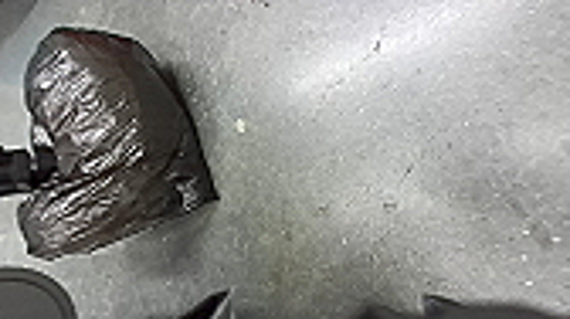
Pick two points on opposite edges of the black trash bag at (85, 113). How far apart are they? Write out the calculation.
Actual span: about 29.0 cm
Opposite edges: (57, 29), (126, 235)
Apparent span = sqrt((126 - 57)^2 + (235 - 29)^2) = 217 px
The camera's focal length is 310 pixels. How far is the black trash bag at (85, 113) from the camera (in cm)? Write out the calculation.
Depth = focal length * actual span / apparent span = 310 * 29.0 / 217 = 41.4 cm
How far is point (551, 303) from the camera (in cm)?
26.4
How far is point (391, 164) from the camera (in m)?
0.338
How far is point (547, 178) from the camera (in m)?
0.266
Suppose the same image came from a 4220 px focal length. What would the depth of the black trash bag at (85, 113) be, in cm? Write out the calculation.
Depth = focal length * actual span / apparent span = 4220 * 29.0 / 217 = 564.0 cm
